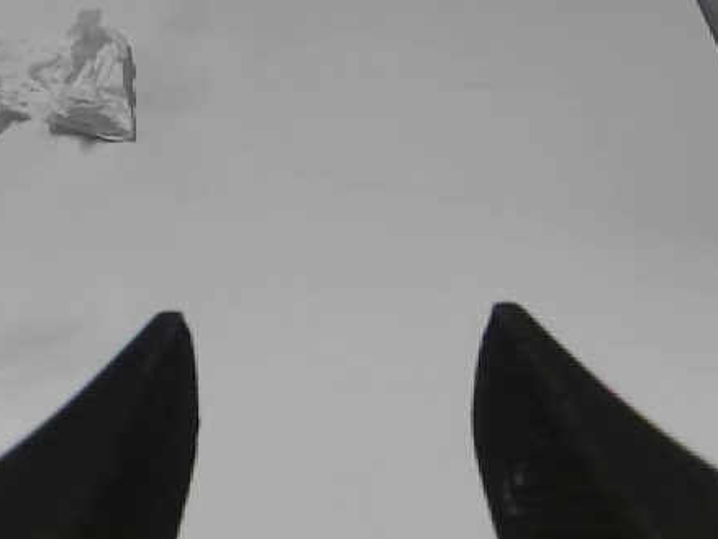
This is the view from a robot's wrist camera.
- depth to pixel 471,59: 466 mm
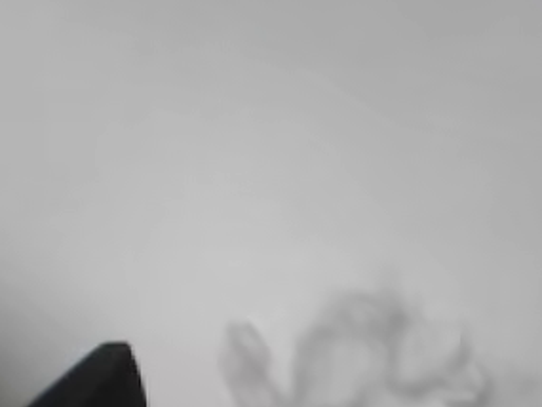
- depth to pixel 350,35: 304 mm
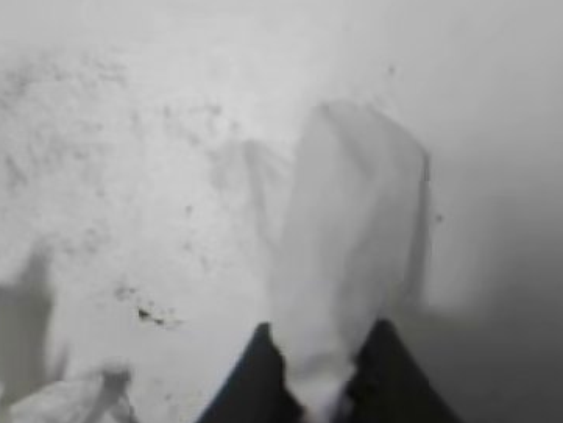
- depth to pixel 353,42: 120 mm
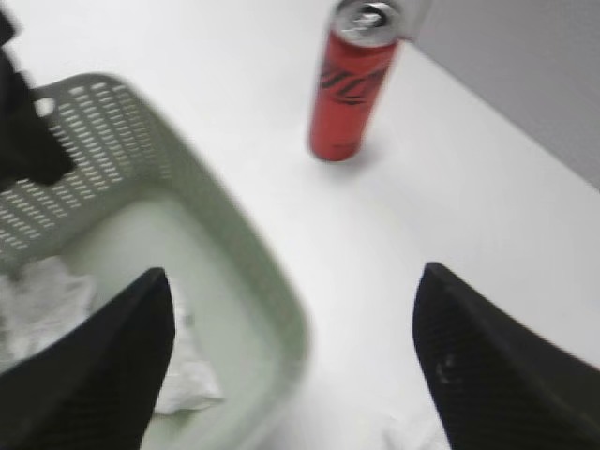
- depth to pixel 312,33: 503 mm
